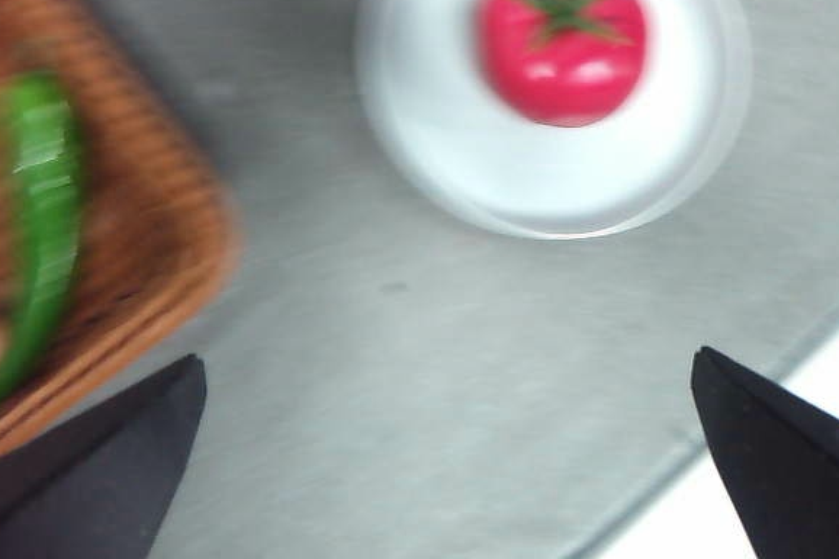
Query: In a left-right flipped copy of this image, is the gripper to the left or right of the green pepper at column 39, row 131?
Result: left
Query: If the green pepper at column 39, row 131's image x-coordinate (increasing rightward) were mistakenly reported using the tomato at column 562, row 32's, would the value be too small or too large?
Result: too large
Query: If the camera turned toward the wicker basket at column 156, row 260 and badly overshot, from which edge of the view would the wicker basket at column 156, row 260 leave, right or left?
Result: right
